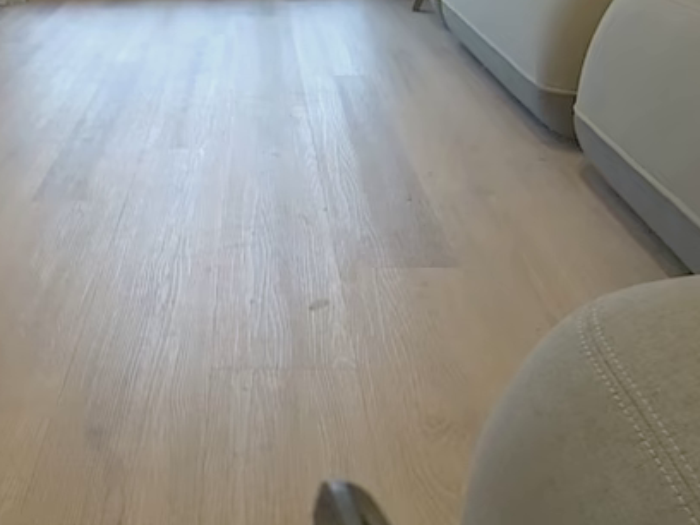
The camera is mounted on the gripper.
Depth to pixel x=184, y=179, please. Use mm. 1708 mm
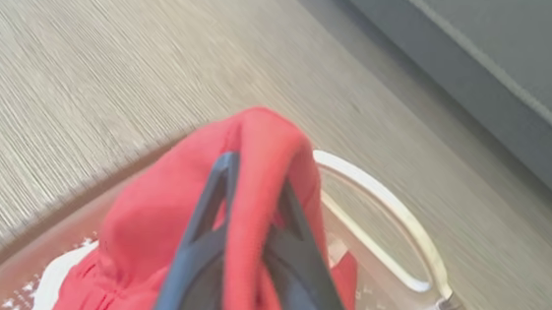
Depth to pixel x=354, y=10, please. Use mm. 586 mm
